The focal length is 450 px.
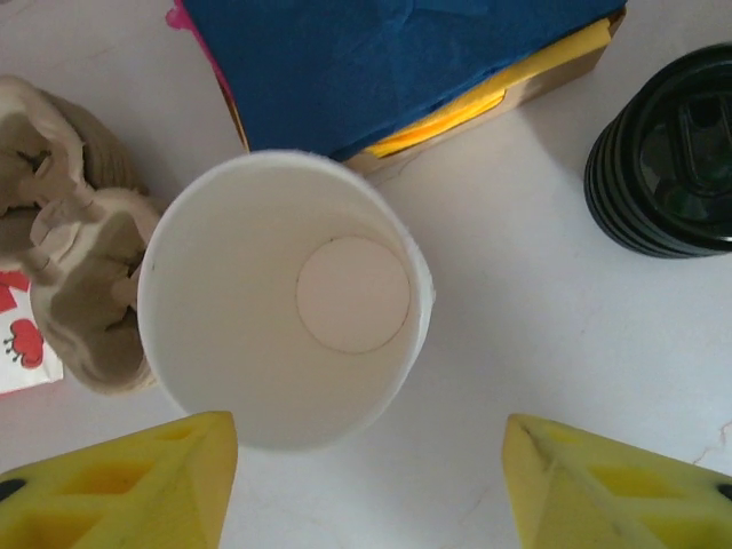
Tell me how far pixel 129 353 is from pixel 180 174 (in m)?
0.141

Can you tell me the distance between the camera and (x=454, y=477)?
290 millimetres

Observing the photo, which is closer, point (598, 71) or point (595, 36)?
point (595, 36)

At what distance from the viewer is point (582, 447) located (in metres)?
0.075

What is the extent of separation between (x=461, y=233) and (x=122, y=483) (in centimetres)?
24.8

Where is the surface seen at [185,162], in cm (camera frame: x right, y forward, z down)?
(-13.4, 33.7, -8.4)

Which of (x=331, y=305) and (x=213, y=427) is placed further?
(x=331, y=305)

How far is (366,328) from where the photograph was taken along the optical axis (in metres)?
0.254

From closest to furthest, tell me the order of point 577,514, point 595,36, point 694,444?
point 577,514 < point 595,36 < point 694,444

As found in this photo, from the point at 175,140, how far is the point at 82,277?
0.125 m

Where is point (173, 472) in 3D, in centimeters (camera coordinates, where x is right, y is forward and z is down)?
(-2.9, 6.7, 3.0)

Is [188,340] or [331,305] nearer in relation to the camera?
[188,340]

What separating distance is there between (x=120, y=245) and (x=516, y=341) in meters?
0.255

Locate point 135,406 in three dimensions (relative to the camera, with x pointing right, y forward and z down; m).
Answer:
(-0.176, 0.344, 0.102)

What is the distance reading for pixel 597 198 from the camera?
0.778 ft

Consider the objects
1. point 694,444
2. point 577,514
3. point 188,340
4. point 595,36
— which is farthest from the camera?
point 694,444

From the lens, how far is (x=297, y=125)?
23.9 cm

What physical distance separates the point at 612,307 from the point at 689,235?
3.32 inches

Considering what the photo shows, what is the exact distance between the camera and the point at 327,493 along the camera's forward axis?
30.9 cm

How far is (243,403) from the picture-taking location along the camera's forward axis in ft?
0.516

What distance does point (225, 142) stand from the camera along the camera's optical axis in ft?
1.080

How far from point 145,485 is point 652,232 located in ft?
0.729

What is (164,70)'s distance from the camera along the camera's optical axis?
0.341 metres
